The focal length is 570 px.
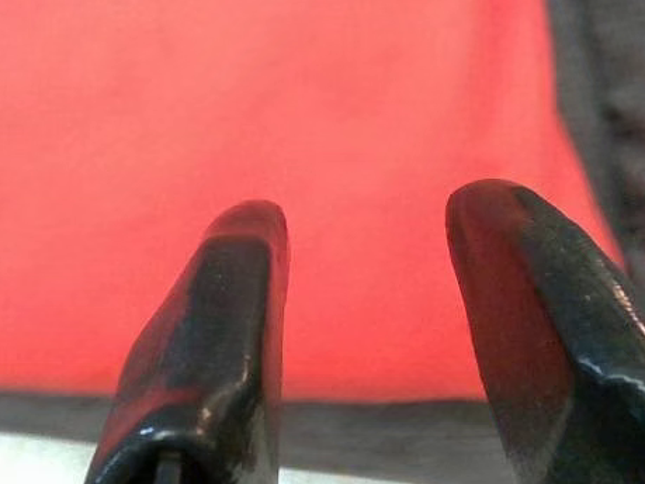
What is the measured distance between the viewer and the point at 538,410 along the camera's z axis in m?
0.069

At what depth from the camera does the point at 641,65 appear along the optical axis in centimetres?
23.2

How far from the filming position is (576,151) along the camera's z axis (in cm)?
24.2

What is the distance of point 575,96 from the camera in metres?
0.246

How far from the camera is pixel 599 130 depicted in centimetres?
23.7

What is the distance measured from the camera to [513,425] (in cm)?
7.7

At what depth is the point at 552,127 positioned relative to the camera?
244 millimetres

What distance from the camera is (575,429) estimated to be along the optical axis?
0.209 ft

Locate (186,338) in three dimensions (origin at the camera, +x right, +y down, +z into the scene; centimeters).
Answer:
(-1.5, 1.0, 6.1)

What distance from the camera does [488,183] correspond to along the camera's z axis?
9.4 centimetres

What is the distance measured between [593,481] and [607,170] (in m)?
0.196

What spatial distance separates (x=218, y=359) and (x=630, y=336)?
4.3cm

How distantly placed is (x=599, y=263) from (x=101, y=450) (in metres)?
0.061

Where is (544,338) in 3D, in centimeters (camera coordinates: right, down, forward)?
(2.5, 1.1, 6.7)

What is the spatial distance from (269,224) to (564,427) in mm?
45

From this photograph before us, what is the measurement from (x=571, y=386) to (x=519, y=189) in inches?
1.34

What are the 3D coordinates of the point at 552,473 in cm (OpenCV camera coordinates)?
(2.7, 2.7, 6.8)
